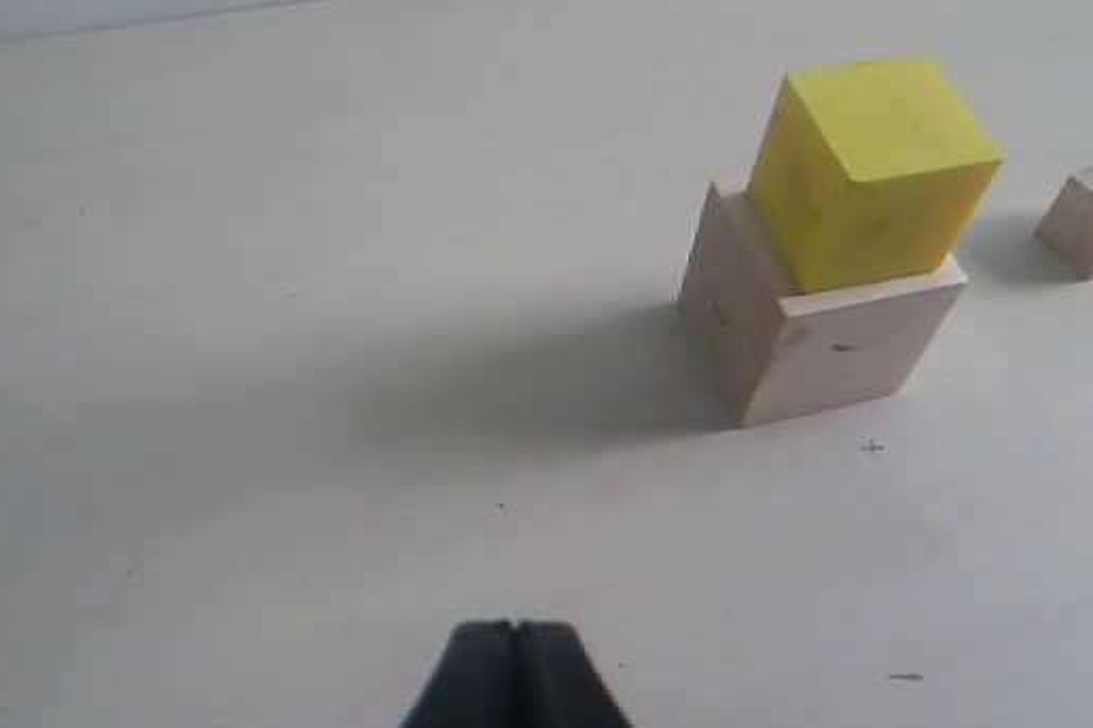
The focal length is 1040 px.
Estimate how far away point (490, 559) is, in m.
0.427
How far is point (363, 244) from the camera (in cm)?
52.4
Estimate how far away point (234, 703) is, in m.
0.391
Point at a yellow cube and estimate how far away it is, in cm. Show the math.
Position in the image: (878, 164)
Edges: (748, 191), (997, 149)
Apparent size = √((997 − 748)² + (191 − 149)²) = 253 px
Physical size ≈ 9.3 cm
Distance from the camera = focal length × physical size / apparent size = 1040 × 9.3 / 253 = 38.2 cm
